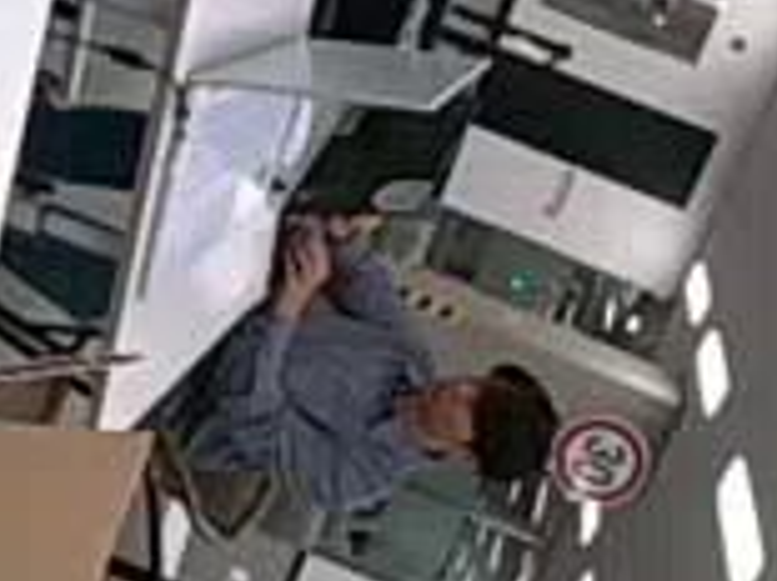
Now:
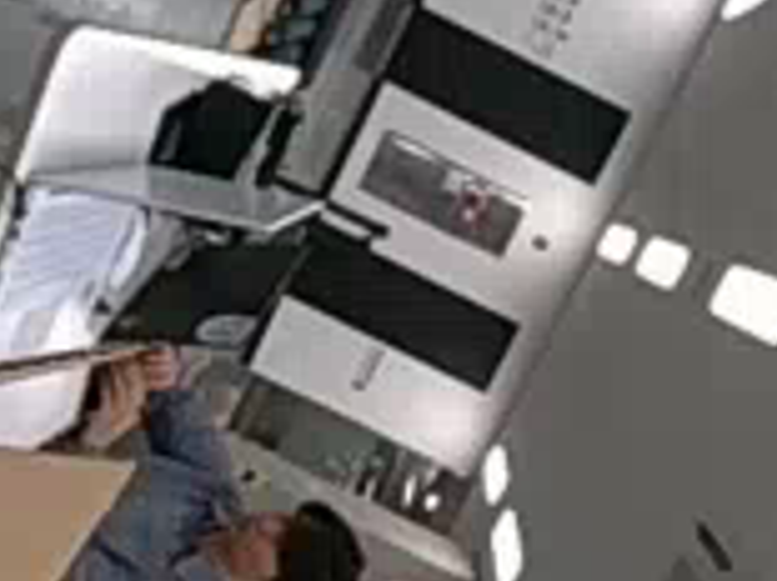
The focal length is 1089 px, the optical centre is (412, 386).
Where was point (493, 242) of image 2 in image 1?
[686, 48]
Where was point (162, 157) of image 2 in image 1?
[322, 28]
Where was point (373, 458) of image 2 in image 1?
[571, 282]
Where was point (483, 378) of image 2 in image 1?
[682, 194]
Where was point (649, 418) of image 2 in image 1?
out of view
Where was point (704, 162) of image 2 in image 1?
out of view
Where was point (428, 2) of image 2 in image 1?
out of view
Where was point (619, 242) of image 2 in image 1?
out of view
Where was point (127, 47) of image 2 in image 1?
out of view
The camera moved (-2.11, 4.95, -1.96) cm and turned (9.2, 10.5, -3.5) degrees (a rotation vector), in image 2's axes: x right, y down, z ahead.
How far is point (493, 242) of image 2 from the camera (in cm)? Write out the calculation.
Match in image 1: (686, 48)
Lens distortion: small
With the camera's turn undone = (686, 48) rotated by (-9.2, -10.5, 3.5) degrees = (489, 249)
Disparity in y = 249 - 242 = 7 px, too small to triangulate
Depth ≈ 1042.6 cm
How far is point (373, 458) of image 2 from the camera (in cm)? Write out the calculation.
Match in image 1: (571, 282)
Lens distortion: small
With the camera's turn undone = (571, 282) rotated by (-9.2, -10.5, 3.5) degrees = (371, 462)
Disparity in y = 462 - 458 = 4 px, too small to triangulate
Depth ≈ 1094.2 cm
